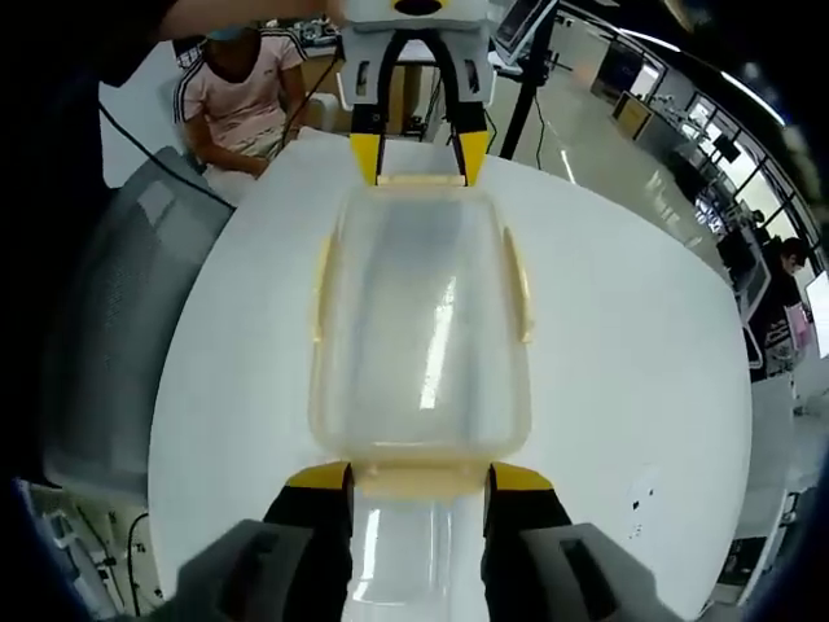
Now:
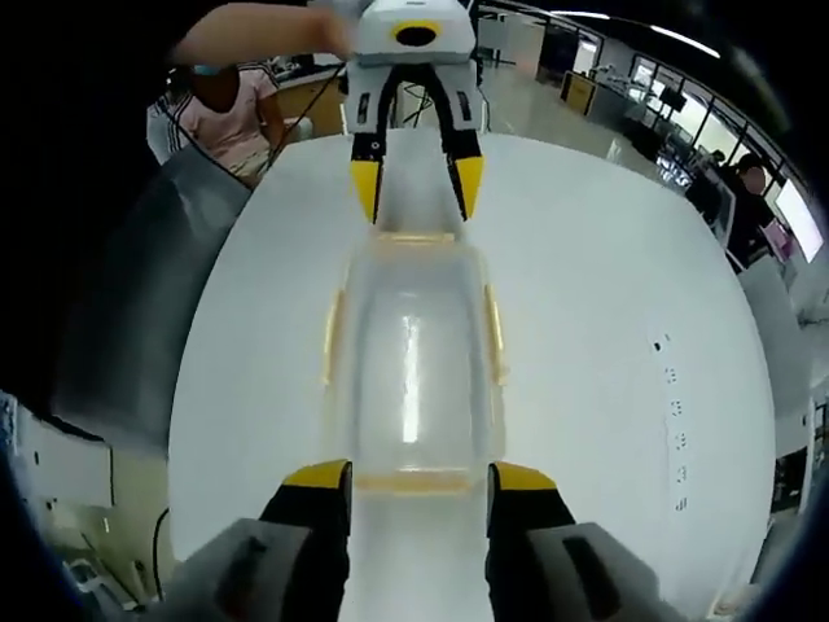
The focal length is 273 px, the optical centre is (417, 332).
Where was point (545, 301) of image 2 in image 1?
[537, 461]
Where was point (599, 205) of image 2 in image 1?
[642, 307]
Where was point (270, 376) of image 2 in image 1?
[236, 485]
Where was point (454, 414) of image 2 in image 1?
[405, 562]
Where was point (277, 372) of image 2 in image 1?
[243, 485]
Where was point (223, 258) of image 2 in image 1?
[190, 312]
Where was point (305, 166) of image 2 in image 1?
[299, 184]
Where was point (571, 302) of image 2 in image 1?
[566, 461]
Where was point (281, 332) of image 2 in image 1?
[245, 443]
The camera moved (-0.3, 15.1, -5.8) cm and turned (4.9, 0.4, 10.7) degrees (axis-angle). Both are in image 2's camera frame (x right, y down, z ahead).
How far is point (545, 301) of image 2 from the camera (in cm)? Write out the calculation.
Same point in image 1: (537, 461)
Lens distortion: too large to triangulate
Depth: about 26.9 cm
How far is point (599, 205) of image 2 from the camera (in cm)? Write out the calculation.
Same point in image 1: (642, 307)
Lens distortion: too large to triangulate
Depth: about 36.0 cm
